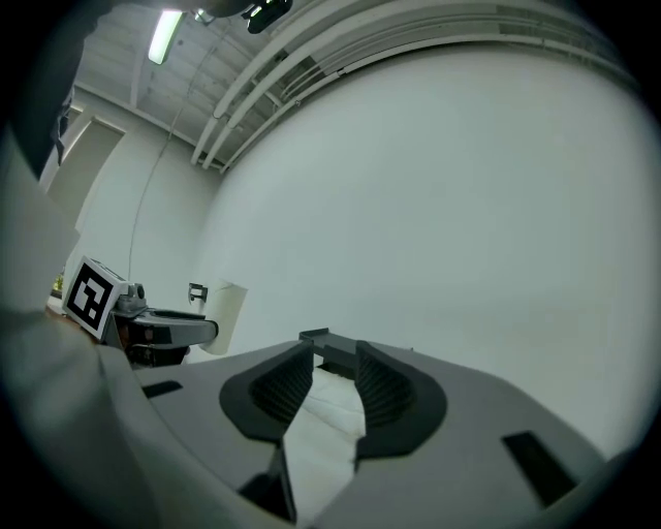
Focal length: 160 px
Question: Depth to the spot at (349, 305), please. No need to be exact.
Answer: 0.33 m

Question: how far away is the spot at (211, 232) from the camera in this shot
No need to be exact.
Answer: 1.15 m

Question: When you look at this picture and think about how far things are from the camera, which would you say is nearer, the spot at (370, 274) or the spot at (311, 298)?
Answer: the spot at (370, 274)

Question: What is the true 3D distance from the spot at (349, 305) to the spot at (211, 232)? No need to be exact.
Answer: 1.44 m

Question: What is the depth value of the spot at (238, 249)? No need to be exact.
Answer: 0.70 m

